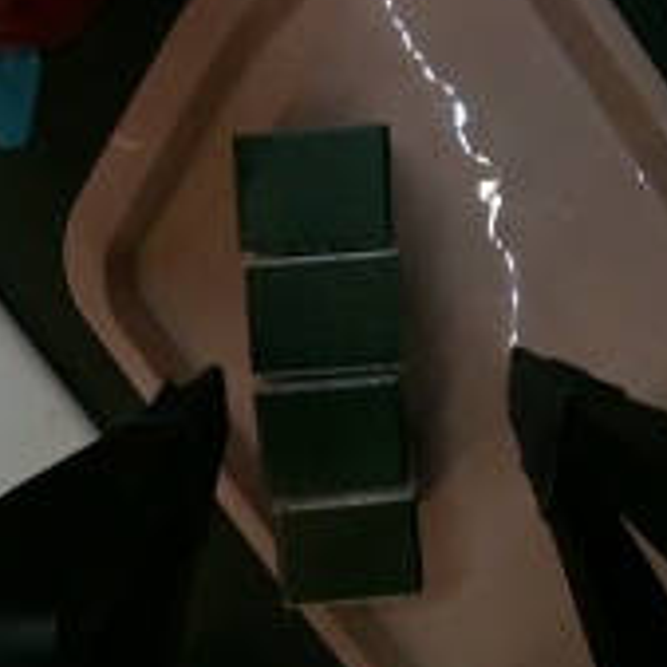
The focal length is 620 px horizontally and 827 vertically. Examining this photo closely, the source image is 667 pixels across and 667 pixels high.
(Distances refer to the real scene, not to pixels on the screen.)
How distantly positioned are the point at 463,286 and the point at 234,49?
8.3cm

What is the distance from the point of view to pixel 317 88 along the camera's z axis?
6.95 inches

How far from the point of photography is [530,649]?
19.7 centimetres

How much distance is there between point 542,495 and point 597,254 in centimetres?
7.2

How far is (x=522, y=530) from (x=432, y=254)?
7.1cm

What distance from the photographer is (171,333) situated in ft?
0.624

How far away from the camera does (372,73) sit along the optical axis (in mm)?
175

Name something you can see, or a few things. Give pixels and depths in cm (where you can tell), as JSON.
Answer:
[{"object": "pink plate", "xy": [582, 128], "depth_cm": 17.2}, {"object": "sushi roll", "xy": [337, 365]}]

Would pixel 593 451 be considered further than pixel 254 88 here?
No

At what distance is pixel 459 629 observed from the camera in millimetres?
198

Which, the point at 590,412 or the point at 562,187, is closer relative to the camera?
the point at 590,412

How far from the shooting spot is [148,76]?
0.173 meters

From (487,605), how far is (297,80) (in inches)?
5.28

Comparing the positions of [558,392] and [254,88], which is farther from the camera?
[254,88]

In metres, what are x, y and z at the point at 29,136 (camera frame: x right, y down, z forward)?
(-0.092, -0.045, 0.185)

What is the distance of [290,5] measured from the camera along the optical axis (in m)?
0.172

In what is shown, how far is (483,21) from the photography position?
170 mm

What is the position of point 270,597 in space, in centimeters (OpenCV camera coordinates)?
(-2.0, 6.4, 20.1)
